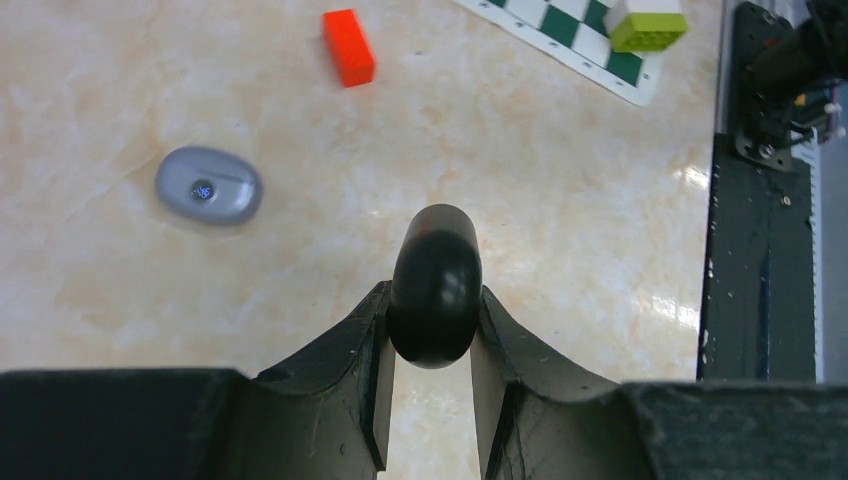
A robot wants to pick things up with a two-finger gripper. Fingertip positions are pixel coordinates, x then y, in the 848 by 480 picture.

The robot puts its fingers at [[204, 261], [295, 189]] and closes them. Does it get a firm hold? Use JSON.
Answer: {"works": false, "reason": "slips"}

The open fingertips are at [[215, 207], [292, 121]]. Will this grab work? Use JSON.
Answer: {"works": false, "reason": "finger_hits_object"}

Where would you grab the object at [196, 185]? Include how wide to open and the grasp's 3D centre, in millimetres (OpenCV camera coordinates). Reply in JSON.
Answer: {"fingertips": [[192, 238], [235, 147]], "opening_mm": 69, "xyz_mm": [-145, -33, 289]}

